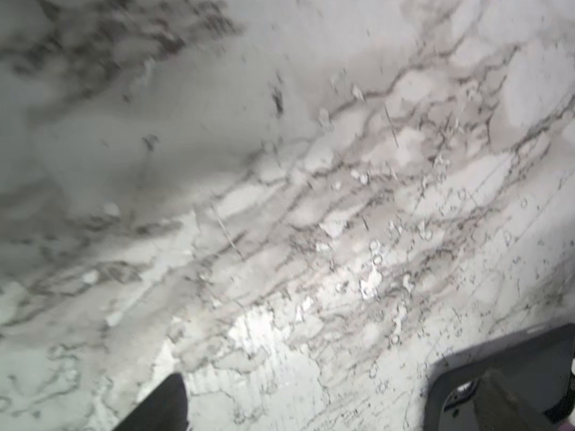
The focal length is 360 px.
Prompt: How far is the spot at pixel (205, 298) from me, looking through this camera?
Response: 15.1 centimetres

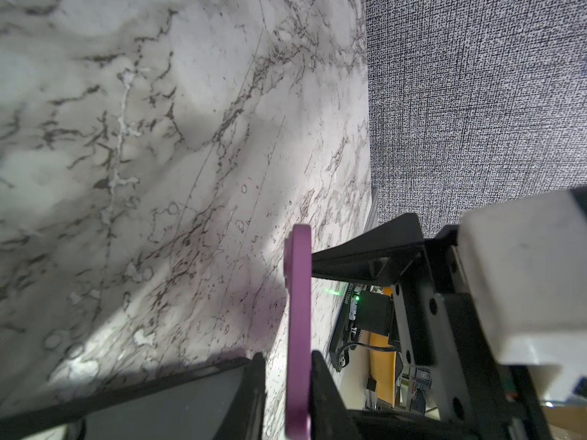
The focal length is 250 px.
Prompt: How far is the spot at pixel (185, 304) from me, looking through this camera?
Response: 12.3 centimetres

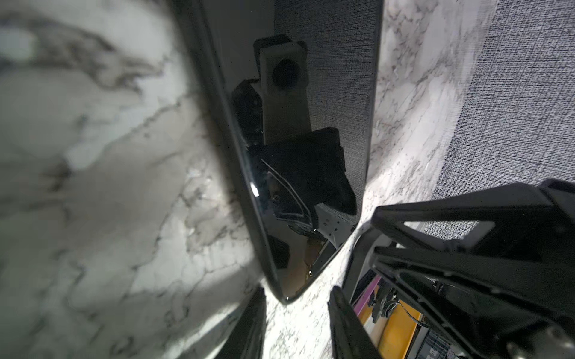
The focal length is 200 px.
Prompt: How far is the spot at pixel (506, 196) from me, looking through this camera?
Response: 10.4 centimetres

